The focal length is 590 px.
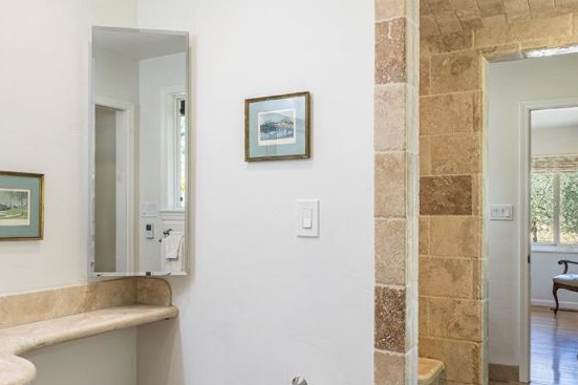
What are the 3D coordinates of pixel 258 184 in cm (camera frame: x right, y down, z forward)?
(-13, -3, 219)

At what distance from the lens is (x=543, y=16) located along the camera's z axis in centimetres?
320

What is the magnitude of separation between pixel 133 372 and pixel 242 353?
55cm

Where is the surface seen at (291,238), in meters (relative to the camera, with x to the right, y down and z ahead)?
(-0.01, 0.17, 2.12)

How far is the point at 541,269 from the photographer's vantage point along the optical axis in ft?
28.2

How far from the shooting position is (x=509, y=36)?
3251 millimetres

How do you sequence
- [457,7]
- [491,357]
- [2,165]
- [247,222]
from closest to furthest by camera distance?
[2,165], [247,222], [457,7], [491,357]

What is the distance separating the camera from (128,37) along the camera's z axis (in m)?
2.24

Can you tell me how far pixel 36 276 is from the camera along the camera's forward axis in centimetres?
196

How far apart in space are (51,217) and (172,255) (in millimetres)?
493

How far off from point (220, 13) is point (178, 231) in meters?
0.87

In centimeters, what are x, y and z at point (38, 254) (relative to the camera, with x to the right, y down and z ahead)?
(-90, 22, 198)

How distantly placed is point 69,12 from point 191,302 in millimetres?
1221

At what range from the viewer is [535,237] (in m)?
8.66

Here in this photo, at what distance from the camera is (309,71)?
2110mm

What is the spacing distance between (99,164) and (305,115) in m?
0.81

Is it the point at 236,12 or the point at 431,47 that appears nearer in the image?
the point at 236,12

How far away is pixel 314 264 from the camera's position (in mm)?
2082

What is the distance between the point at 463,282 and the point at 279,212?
153cm

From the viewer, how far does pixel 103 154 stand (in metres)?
2.20

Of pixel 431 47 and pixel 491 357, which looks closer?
pixel 431 47

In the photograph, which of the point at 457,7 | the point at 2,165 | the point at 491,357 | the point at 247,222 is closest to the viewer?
the point at 2,165

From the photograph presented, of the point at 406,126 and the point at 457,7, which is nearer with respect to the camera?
the point at 406,126
